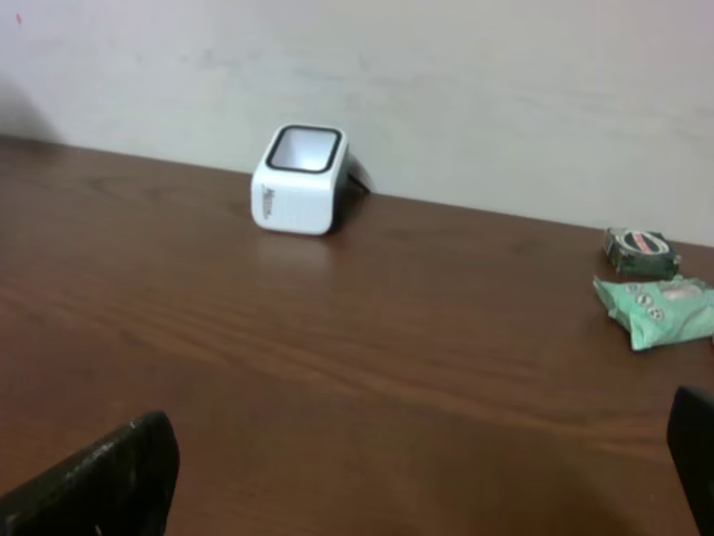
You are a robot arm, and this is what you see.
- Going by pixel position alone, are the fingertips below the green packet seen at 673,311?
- yes
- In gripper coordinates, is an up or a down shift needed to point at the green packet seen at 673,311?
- down
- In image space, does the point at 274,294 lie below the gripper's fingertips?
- no
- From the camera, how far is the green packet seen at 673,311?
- 0.393 m
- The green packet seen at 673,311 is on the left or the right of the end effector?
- right
